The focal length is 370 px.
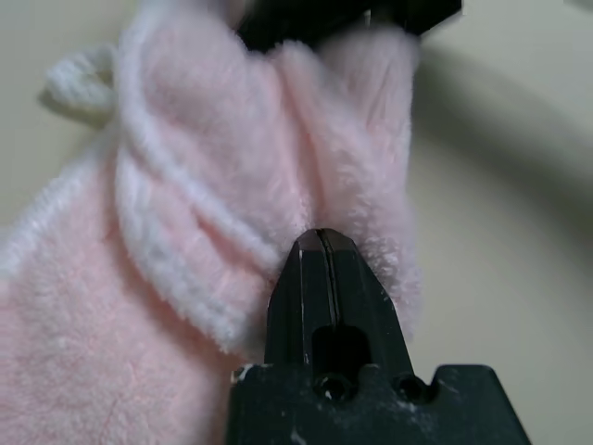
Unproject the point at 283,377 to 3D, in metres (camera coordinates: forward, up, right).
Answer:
(0.062, -0.026, -0.001)

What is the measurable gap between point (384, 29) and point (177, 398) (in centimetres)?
15.5

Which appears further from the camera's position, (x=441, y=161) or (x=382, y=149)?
(x=441, y=161)

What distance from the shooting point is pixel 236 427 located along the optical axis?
5.4cm

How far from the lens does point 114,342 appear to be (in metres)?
0.11

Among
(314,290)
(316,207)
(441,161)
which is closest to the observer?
(314,290)

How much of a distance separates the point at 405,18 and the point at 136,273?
5.76 inches

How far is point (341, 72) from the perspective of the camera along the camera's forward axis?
0.467 ft

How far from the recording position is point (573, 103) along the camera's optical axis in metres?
0.23

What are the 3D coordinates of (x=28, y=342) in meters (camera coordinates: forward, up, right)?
(0.105, -0.034, -0.076)

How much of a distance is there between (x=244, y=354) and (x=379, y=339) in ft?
0.15

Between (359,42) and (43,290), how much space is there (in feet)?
0.47

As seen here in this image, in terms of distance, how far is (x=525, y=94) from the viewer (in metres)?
0.23

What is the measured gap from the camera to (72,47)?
6.90 inches

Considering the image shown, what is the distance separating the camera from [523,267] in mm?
160

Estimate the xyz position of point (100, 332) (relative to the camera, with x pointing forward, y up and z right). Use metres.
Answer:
(0.107, -0.032, -0.056)

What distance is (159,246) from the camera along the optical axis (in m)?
0.11

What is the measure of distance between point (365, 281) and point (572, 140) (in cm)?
20.2

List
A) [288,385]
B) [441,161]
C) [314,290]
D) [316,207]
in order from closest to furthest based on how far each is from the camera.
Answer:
[288,385]
[314,290]
[316,207]
[441,161]

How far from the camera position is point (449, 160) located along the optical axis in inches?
7.20

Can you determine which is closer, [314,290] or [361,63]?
[314,290]

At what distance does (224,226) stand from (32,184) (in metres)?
0.08

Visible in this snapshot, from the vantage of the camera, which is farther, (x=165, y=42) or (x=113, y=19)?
(x=113, y=19)
